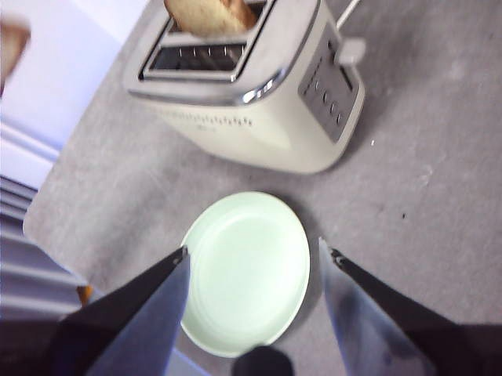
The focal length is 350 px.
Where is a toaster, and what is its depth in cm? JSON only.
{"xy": [265, 97], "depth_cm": 31.5}
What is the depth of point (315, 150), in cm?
39.4
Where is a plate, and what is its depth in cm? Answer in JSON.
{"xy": [246, 243], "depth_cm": 47.0}
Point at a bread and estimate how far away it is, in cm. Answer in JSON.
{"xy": [199, 17], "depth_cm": 39.7}
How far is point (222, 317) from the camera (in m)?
0.443
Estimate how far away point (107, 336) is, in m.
0.071
